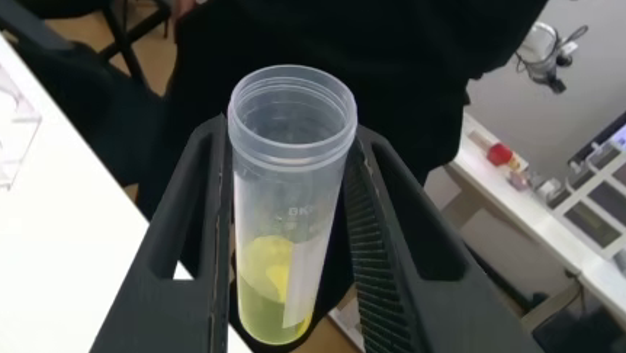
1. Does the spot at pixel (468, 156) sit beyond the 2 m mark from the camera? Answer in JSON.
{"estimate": false}
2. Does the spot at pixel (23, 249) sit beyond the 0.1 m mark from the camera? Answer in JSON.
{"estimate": true}
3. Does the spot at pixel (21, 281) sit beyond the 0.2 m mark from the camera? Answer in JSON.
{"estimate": true}
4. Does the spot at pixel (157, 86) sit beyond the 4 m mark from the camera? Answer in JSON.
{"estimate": false}
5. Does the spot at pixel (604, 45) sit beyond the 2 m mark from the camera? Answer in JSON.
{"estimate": true}
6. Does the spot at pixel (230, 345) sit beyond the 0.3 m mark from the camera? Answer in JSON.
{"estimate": true}
